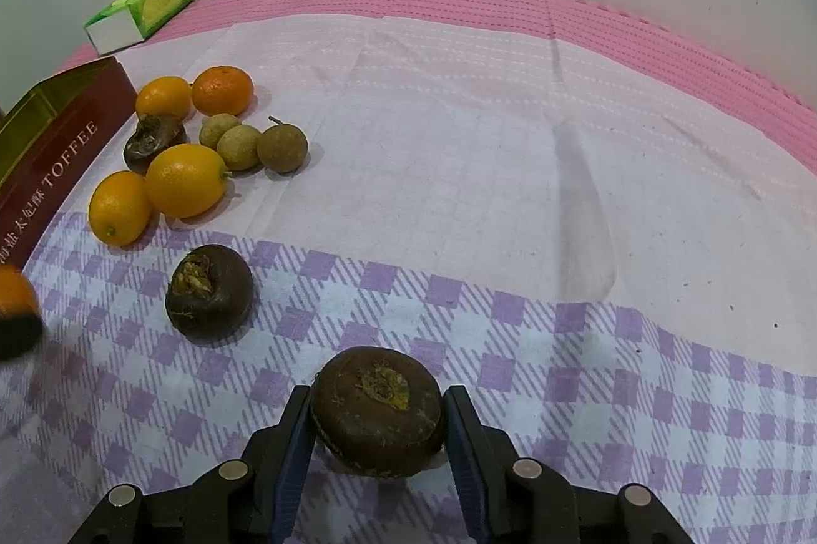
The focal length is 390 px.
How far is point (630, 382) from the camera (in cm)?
11.8
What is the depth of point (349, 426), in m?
0.09
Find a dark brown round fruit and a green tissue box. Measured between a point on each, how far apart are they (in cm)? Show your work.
Dark brown round fruit: at (376, 403), depth ≈ 9.1 cm
Green tissue box: at (136, 14), depth ≈ 29.8 cm
Gap in the image plane ≈ 46.9 cm
Depth gap = 29.8 - 9.1 = 20.7 cm
Total distance = √(gap in the image plane² + depth gap²) = √(46.9² + 20.7²) = 51.3 cm
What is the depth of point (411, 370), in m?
0.10
